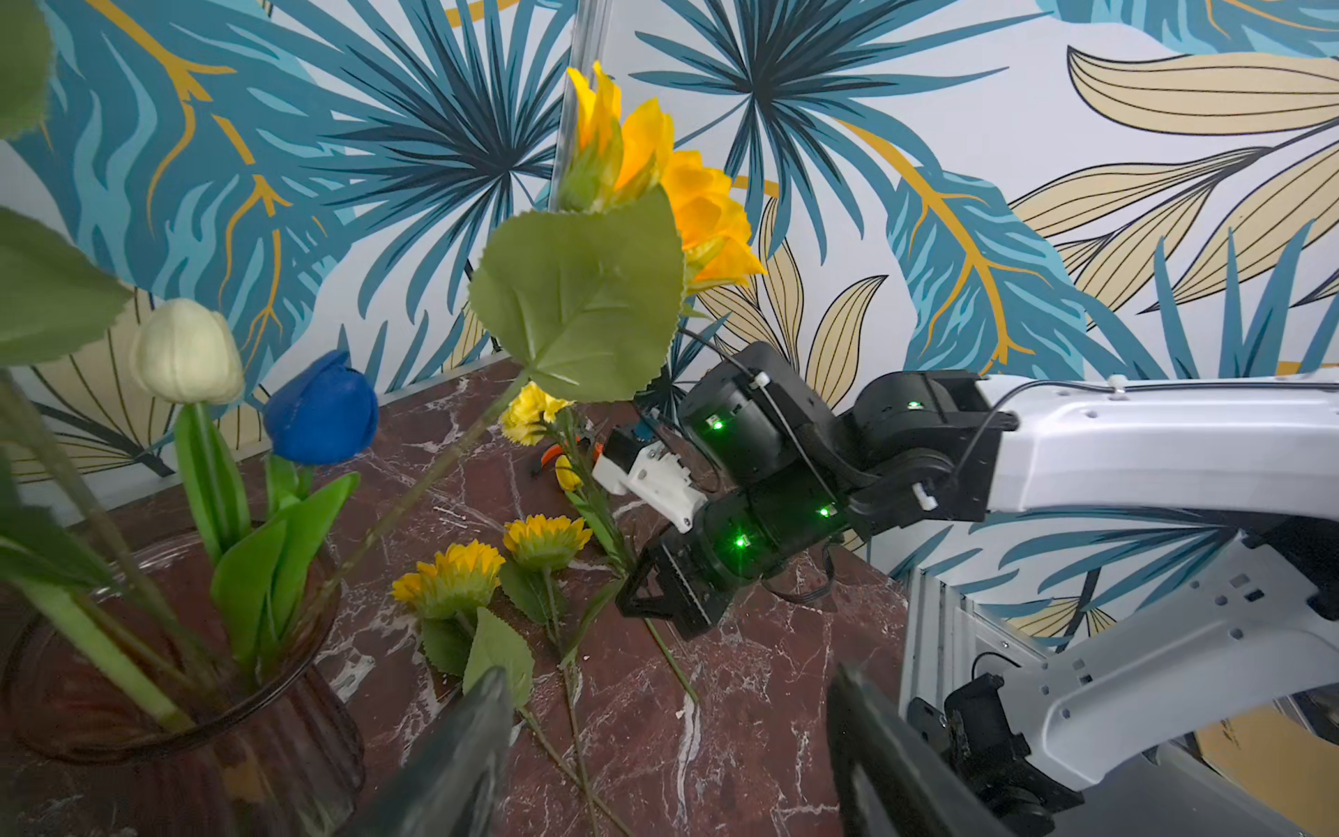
Query: Hey, can you tell me if the yellow flower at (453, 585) is narrower than 0.1 m? (yes/no)
Result: yes
Query: In the wrist camera image, does the vase need to be moved right or left to be at the leaf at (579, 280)?
Result: right
Query: which direction in depth does the vase travel to get to the leaf: farther from the camera or closer to it?
Result: closer
Query: On screen, is the yellow flower positioned down or up compared with the leaf?
Result: down
